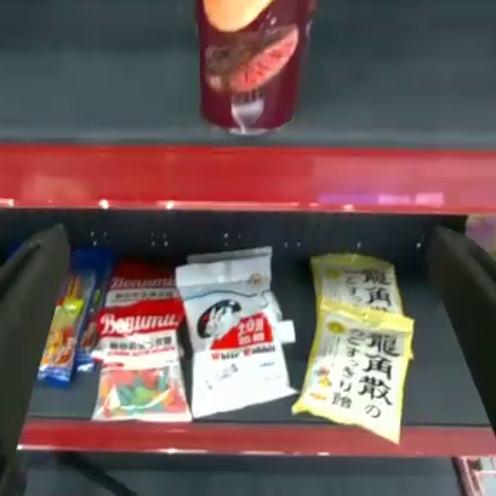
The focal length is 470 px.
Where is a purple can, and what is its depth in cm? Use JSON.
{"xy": [252, 57], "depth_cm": 26.8}
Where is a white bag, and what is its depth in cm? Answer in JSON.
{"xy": [233, 343], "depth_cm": 64.0}
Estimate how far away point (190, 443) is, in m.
0.61
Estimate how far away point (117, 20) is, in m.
0.47
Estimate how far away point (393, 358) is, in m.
0.64
